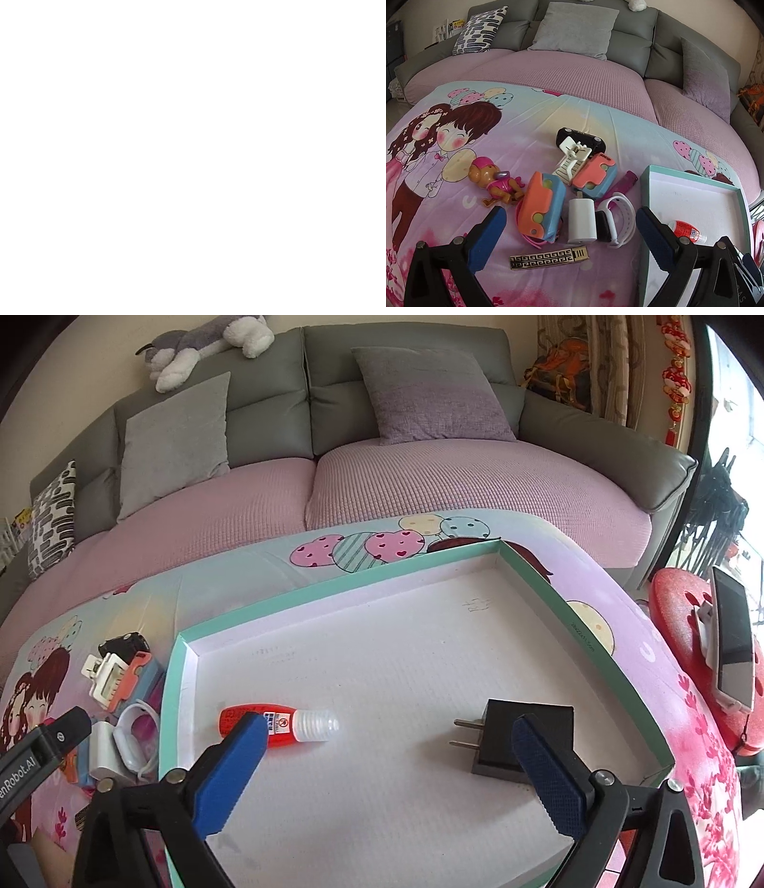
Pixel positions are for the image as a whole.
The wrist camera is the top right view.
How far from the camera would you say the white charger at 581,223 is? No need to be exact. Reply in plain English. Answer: Maybe 13 cm.
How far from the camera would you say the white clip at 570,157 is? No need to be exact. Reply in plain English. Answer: Maybe 18 cm.
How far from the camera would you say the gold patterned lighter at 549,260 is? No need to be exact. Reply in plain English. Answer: Maybe 12 cm.
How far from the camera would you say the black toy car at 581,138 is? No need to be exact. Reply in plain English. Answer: Maybe 22 cm.
